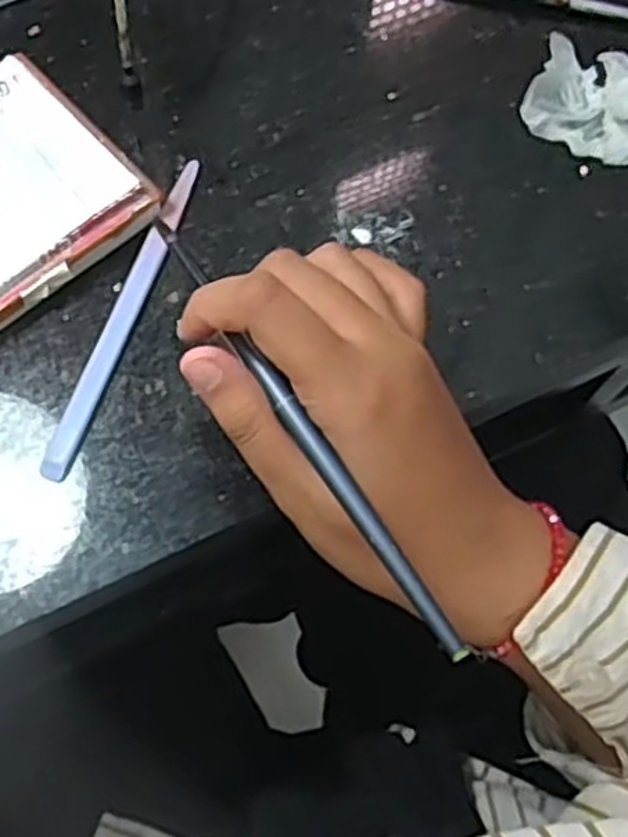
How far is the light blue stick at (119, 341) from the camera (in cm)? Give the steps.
Opposite edges: (196, 160), (49, 482)
Actual span ≈ 13.3 cm
Apparent span = √((196 - 49)² + (482 - 160)²) = 354 px
Focal length ≈ 920 px
Depth = focal length · actual span / apparent span = 920 · 13.3 / 354 = 34.6 cm
